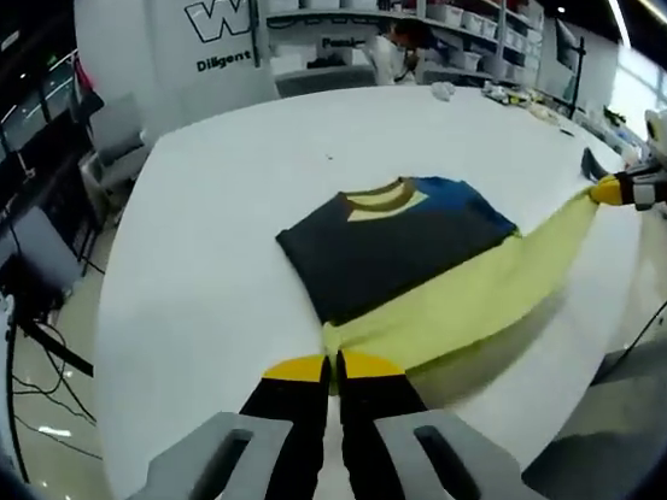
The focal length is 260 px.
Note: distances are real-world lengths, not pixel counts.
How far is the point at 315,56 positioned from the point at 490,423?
2534 mm

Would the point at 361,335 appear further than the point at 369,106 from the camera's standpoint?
No

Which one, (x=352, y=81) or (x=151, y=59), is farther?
(x=352, y=81)

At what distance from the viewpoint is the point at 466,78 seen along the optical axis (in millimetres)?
2659

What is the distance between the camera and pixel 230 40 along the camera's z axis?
1.630 meters

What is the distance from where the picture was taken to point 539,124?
2.541 feet

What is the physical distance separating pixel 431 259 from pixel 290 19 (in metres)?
2.688

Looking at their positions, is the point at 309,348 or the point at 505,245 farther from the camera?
the point at 505,245

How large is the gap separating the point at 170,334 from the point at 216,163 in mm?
416

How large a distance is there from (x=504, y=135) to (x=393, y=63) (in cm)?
109.7

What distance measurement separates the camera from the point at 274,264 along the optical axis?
32.2 cm

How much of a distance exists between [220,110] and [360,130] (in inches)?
26.48

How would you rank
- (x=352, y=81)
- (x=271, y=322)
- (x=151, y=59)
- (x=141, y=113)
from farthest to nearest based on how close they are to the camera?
(x=352, y=81) → (x=141, y=113) → (x=151, y=59) → (x=271, y=322)

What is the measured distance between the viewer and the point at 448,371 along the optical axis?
0.217m

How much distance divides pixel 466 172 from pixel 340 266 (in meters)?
0.351

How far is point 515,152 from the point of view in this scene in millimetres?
539

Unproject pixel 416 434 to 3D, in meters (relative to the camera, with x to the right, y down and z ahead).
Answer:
(0.022, 0.051, 0.054)

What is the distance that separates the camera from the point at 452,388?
0.204 m

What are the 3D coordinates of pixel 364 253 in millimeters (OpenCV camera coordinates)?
(39, 5, 314)

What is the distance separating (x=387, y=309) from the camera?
0.259 metres

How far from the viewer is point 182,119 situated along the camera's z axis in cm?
82.6

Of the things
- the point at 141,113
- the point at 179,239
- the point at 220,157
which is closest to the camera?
the point at 179,239

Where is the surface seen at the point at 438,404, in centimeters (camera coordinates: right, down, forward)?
(9.8, 14.7, 19.5)
